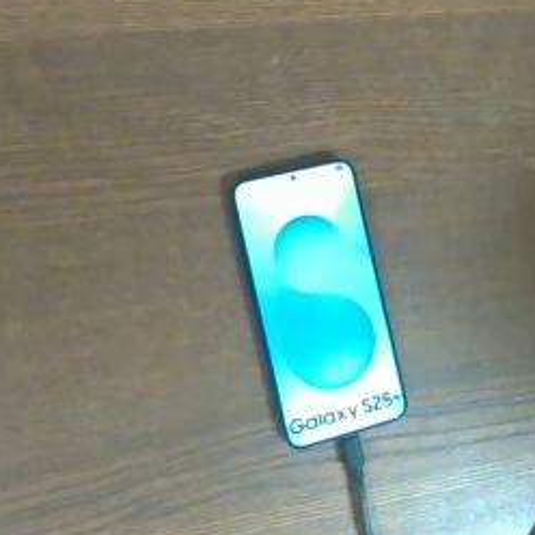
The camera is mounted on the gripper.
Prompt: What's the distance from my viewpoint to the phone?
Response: 41 cm

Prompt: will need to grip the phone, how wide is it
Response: 7 cm

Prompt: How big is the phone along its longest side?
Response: 16 cm

